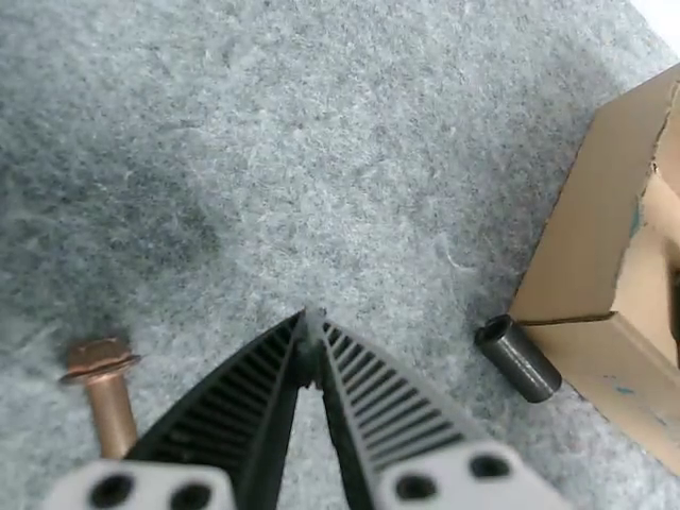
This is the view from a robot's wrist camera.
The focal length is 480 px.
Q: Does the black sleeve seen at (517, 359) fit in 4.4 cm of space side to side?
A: Yes
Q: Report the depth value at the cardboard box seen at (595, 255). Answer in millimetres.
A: 186 mm
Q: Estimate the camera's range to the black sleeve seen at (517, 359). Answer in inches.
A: 7.4 in
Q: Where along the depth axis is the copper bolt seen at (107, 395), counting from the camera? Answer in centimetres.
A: 12.8 cm
